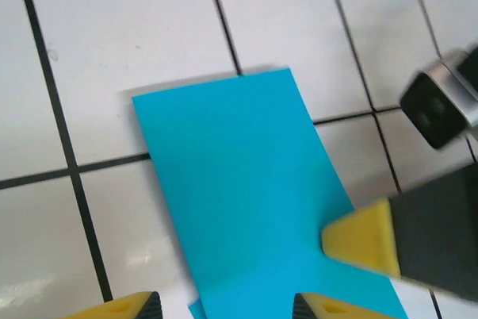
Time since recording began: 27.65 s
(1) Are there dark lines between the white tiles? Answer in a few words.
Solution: Yes, there are.
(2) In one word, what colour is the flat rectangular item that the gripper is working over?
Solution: Blue
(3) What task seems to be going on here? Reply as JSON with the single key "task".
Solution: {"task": "handling a flat sheet on a surface"}
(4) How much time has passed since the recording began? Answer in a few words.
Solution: 27.65 s
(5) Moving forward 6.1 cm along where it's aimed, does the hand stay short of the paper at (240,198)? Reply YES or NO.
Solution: YES.
